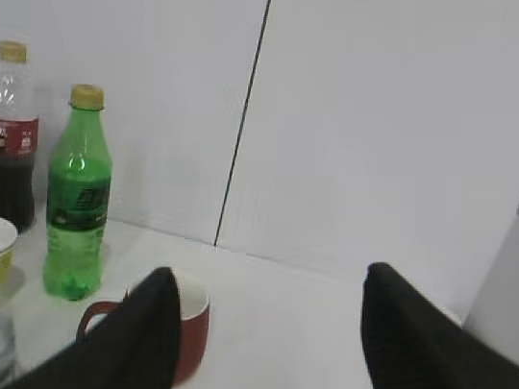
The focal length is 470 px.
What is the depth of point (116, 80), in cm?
62.1
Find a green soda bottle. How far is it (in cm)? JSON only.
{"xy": [81, 163], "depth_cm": 46.2}
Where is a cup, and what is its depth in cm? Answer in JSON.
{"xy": [192, 294], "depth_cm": 44.8}
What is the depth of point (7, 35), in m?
0.604
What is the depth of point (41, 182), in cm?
69.1
